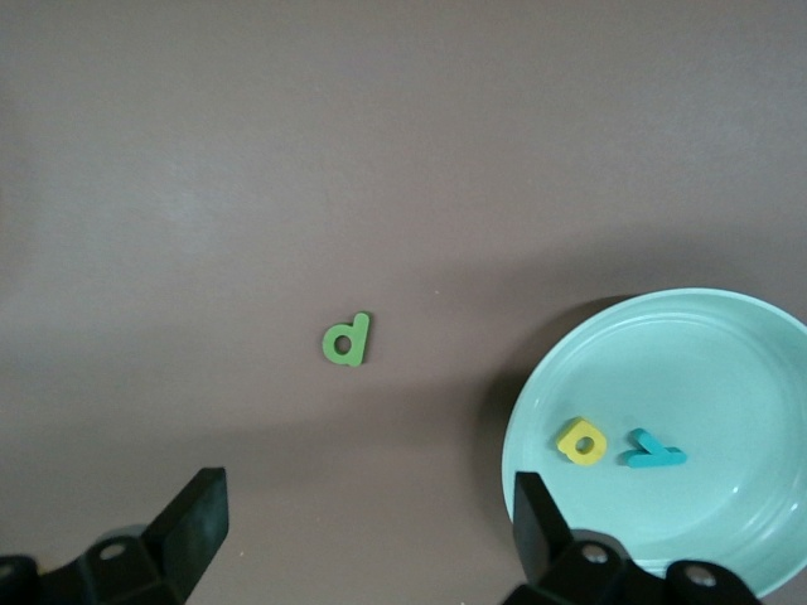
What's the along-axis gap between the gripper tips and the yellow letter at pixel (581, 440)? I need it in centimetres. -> It's 12 centimetres.
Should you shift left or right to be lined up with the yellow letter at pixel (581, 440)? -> Should be right.
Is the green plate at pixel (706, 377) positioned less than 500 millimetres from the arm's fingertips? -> Yes
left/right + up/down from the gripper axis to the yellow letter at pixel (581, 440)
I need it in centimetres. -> Move the gripper 12 centimetres right and 4 centimetres down.
